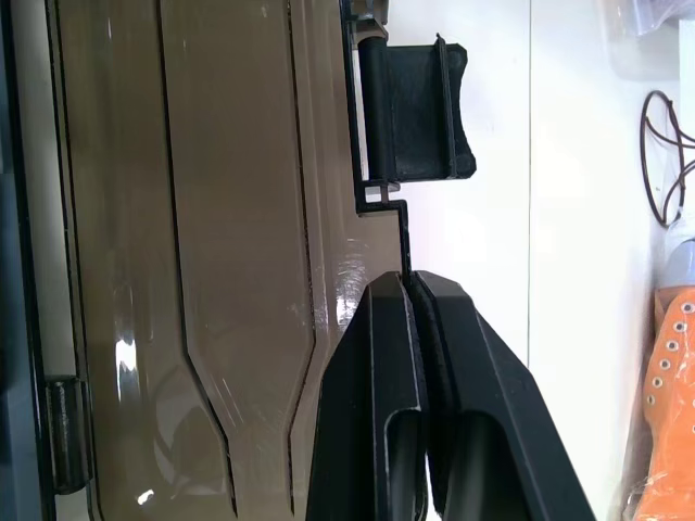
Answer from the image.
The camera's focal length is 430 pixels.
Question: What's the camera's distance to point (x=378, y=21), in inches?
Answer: 4.4

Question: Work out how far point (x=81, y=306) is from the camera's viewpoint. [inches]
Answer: 4.5

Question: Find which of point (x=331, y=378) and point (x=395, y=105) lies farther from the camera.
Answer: point (x=395, y=105)

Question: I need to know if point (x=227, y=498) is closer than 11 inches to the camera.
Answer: yep

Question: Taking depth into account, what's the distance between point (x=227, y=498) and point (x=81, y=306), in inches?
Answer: 2.7

